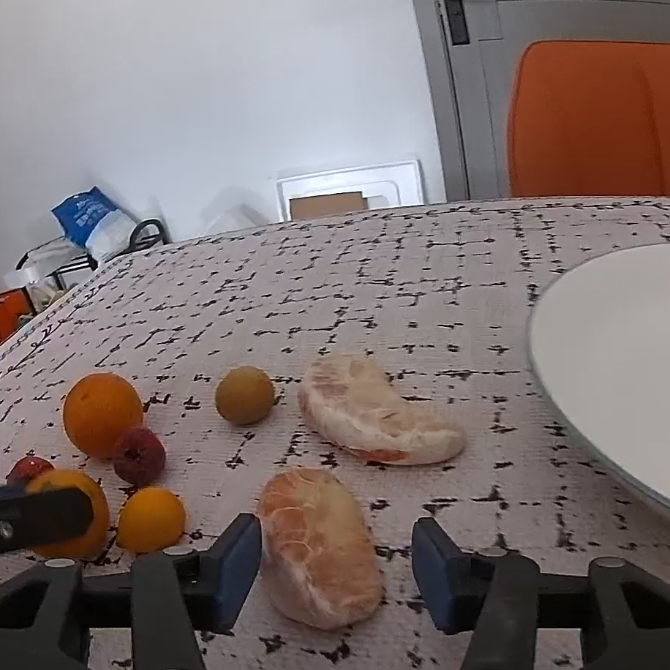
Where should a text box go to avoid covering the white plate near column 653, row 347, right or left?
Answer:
Left.
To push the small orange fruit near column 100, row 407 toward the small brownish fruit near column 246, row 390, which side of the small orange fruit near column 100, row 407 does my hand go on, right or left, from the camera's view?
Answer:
Left.
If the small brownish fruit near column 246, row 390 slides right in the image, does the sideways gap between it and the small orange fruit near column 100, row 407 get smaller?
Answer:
No.
